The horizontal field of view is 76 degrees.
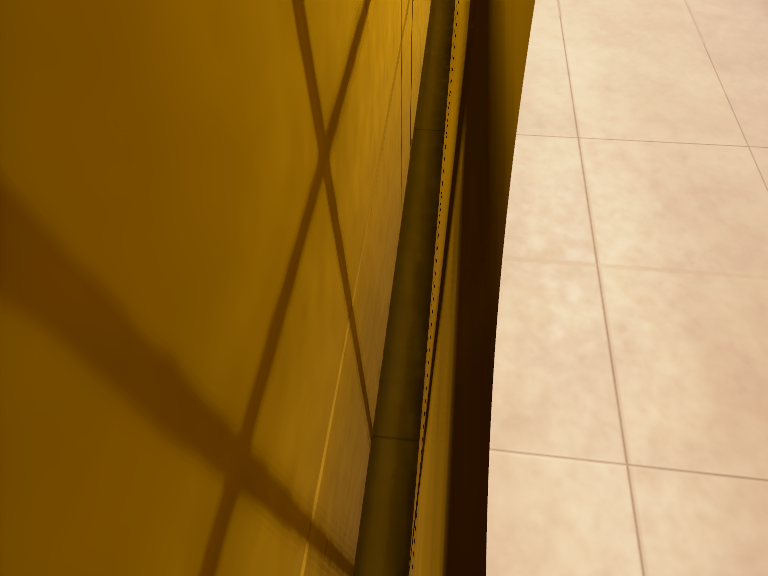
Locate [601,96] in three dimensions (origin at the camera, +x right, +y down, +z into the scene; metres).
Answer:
(0.877, -0.772, 1.977)

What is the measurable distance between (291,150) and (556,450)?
1.081 m

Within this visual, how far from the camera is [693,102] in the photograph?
6.352 ft

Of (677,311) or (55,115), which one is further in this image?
(677,311)

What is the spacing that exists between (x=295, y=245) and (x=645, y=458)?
1.135 m

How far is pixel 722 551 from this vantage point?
1069mm

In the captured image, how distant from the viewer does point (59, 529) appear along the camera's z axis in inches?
6.49

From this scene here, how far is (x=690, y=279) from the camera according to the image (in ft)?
4.818

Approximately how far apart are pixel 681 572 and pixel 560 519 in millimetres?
258

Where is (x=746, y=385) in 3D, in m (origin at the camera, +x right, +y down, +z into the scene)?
(0.945, 0.254, 1.278)

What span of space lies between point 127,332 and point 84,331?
0.025 meters

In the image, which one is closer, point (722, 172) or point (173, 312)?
point (173, 312)

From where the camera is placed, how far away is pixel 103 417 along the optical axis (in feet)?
0.600

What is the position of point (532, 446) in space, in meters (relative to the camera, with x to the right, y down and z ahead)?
(0.366, 0.391, 1.208)

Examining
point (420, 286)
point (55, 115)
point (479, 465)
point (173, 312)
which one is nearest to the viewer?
point (479, 465)

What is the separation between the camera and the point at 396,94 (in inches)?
45.12

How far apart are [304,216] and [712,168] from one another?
1.817 m

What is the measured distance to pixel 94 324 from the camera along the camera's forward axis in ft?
0.570

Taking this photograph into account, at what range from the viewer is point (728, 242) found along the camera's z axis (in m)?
1.542

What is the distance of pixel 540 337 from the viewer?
1.376m

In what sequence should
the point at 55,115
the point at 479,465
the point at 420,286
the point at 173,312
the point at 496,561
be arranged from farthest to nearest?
the point at 420,286 → the point at 496,561 → the point at 173,312 → the point at 55,115 → the point at 479,465

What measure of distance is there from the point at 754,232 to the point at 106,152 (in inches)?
74.44

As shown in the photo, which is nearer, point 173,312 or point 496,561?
point 173,312
